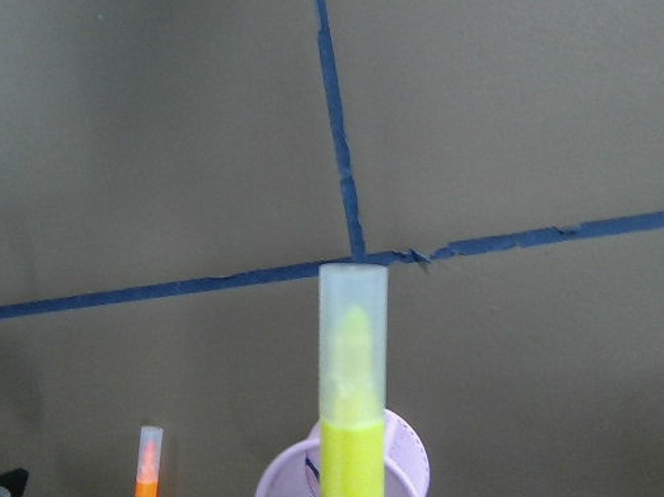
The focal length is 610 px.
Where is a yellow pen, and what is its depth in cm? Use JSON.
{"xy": [352, 289], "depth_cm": 13.2}
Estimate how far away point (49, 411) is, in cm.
46.5
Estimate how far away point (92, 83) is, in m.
0.47
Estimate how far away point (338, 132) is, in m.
0.41
